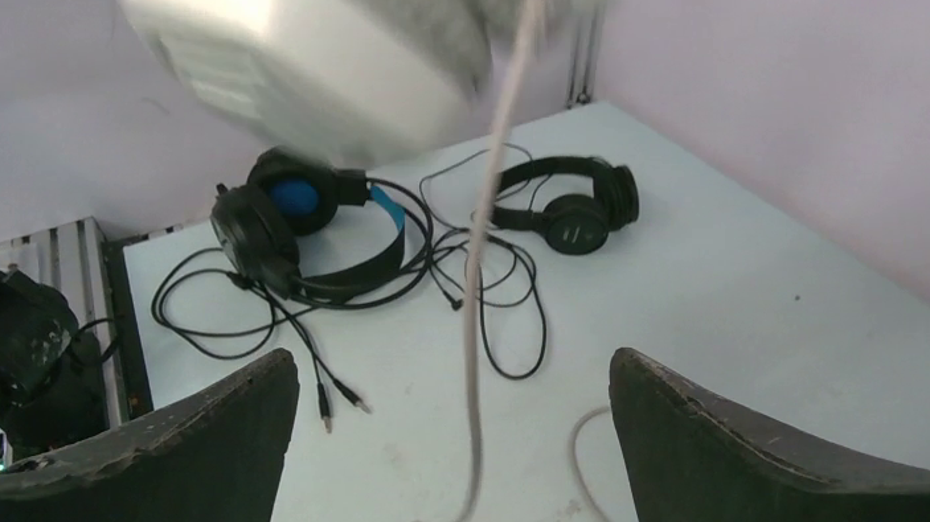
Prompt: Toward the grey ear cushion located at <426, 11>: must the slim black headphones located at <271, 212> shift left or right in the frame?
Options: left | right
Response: right

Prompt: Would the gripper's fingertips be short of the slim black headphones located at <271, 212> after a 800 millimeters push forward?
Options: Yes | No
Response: No

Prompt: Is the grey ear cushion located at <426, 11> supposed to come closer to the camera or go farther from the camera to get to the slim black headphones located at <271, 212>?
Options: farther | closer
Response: farther

